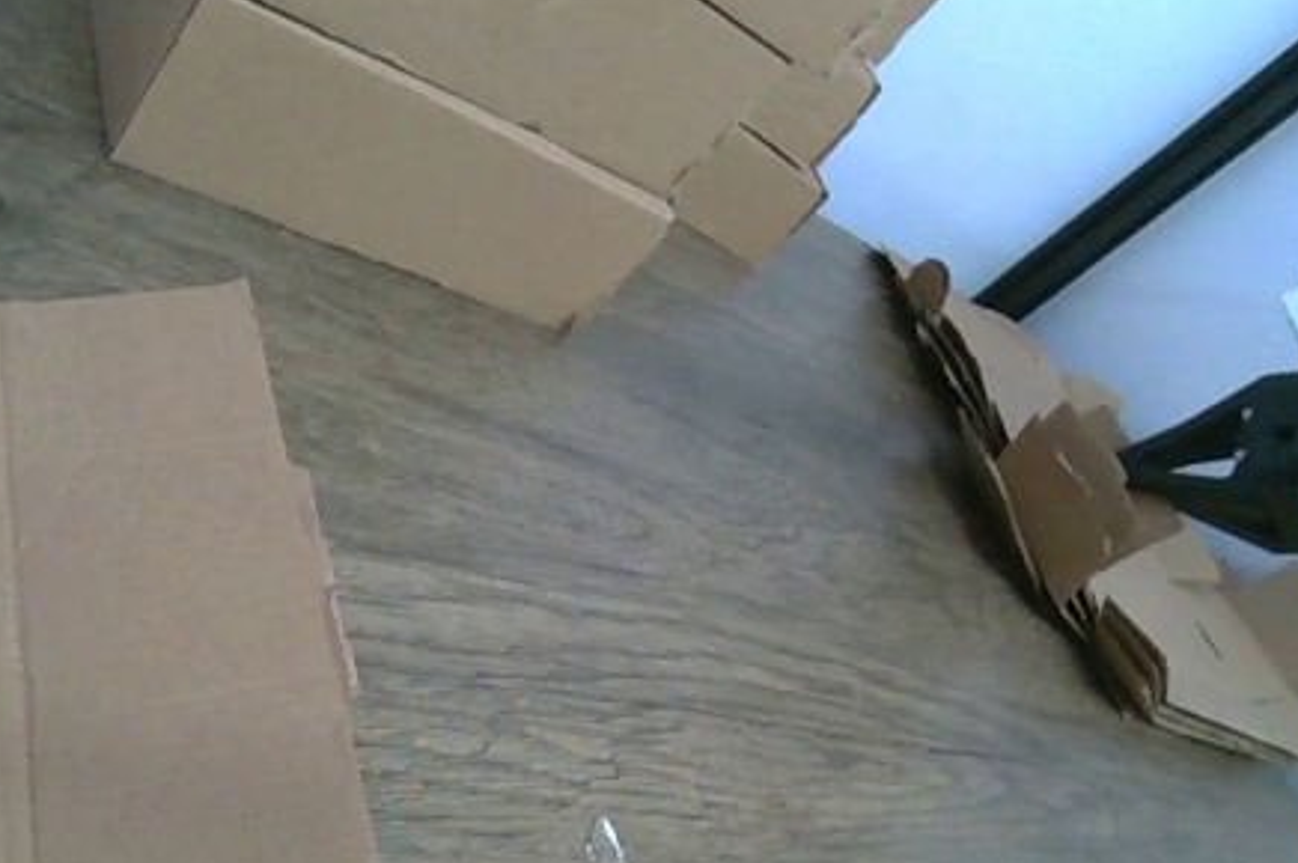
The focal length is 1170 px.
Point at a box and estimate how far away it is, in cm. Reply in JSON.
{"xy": [745, 197], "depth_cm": 59.0}
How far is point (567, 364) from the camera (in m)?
0.43
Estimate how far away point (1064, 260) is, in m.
0.91
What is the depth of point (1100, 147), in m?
0.84
